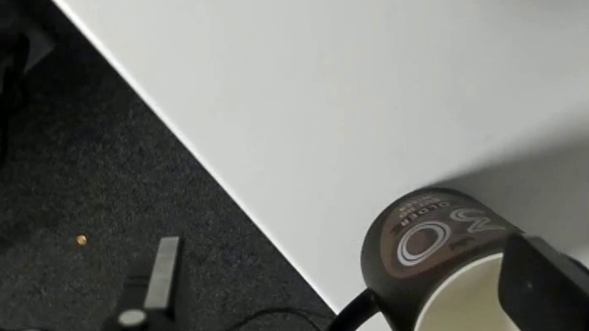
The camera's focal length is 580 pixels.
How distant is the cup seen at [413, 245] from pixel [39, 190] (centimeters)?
About 109.1cm.
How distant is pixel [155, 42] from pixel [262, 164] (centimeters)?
About 9.1cm.
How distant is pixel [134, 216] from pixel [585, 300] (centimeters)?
About 122.0cm.
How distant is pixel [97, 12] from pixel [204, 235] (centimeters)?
About 105.9cm.
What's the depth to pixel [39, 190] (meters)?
About 1.207m.
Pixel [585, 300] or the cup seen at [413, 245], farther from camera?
The cup seen at [413, 245].
